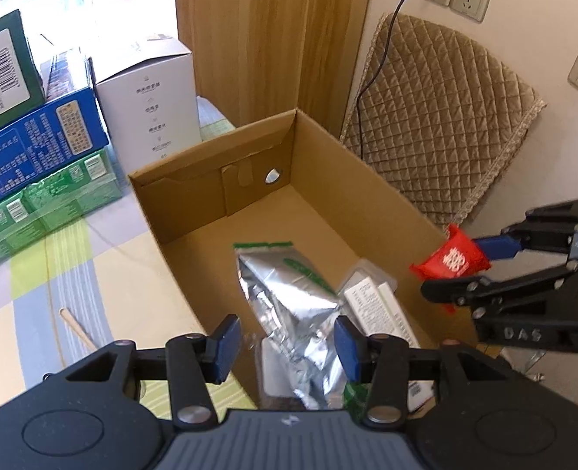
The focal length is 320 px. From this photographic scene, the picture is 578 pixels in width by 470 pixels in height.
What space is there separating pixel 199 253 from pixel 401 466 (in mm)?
367

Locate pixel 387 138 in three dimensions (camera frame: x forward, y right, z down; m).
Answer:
(0.738, 0.234, -0.234)

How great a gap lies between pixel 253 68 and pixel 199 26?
6.57 inches

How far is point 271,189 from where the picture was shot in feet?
1.449

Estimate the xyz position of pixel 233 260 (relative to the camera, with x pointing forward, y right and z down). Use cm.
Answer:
(38.7, -6.7, 3.1)

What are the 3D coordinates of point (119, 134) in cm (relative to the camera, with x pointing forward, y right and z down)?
(37.3, -22.3, -13.3)

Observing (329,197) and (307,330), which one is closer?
(307,330)

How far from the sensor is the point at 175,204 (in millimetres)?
349

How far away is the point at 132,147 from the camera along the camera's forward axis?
402 mm

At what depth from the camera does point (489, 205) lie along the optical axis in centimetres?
66.8

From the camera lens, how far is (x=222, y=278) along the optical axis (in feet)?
1.221

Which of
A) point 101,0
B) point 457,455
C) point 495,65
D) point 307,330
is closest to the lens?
point 457,455

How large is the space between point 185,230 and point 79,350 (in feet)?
0.650

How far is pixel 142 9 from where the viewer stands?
0.549 metres

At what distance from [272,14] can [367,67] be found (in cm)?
26.7

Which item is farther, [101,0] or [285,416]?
[101,0]

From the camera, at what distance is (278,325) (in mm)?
252

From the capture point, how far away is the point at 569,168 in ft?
1.482

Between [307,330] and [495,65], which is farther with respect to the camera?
[495,65]

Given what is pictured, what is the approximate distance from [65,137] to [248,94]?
1.450ft

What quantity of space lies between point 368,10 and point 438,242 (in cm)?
68.8

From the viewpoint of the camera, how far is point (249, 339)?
1.091ft

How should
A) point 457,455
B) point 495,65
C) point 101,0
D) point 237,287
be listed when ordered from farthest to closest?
point 101,0
point 495,65
point 237,287
point 457,455
